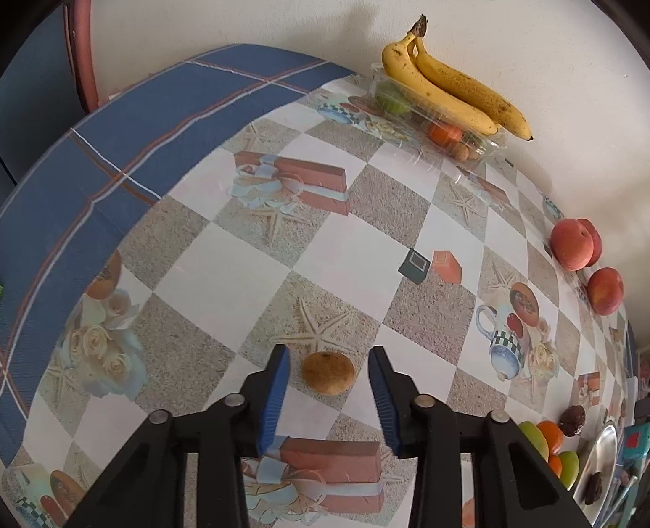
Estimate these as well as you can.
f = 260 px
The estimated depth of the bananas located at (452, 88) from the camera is 0.241 meters.
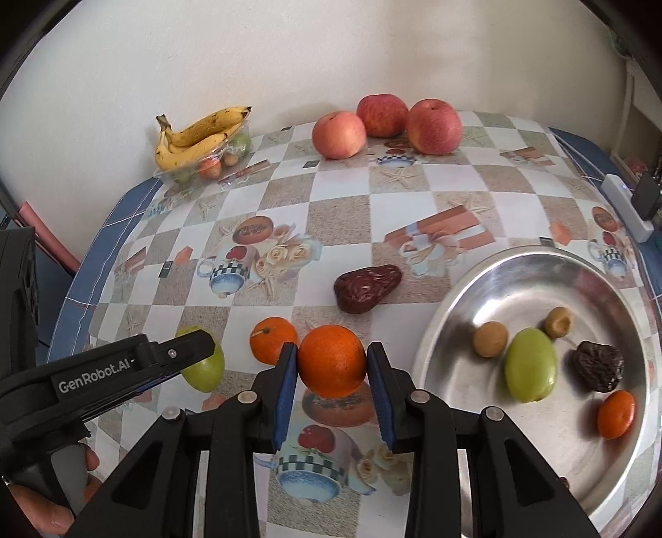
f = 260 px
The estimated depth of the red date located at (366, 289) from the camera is 0.179 meters.
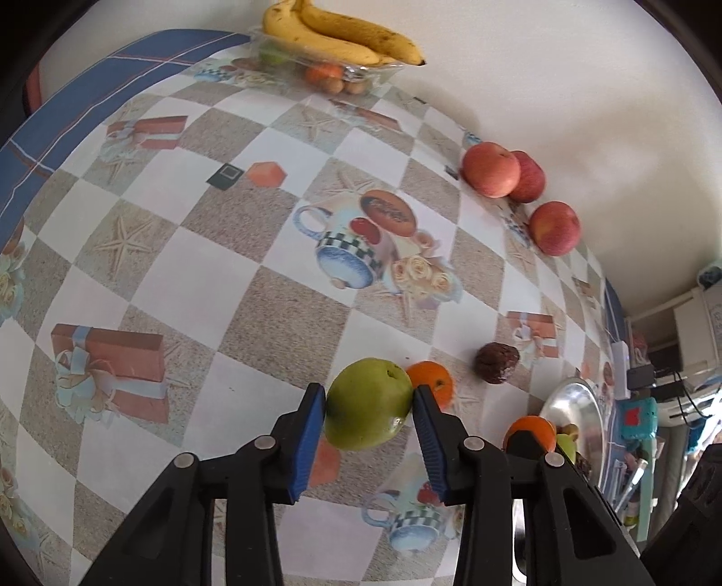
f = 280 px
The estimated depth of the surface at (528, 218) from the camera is 0.347 meters.
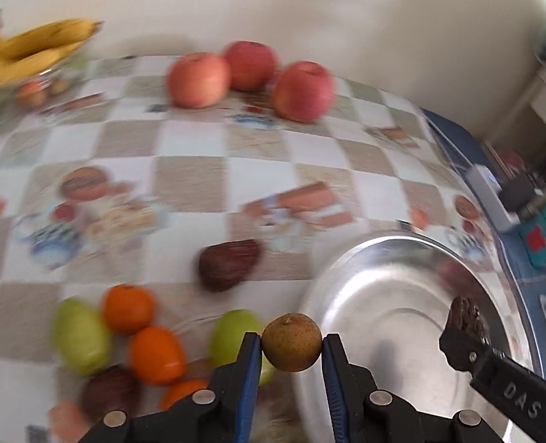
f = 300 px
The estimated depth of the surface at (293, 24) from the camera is 0.395 meters.
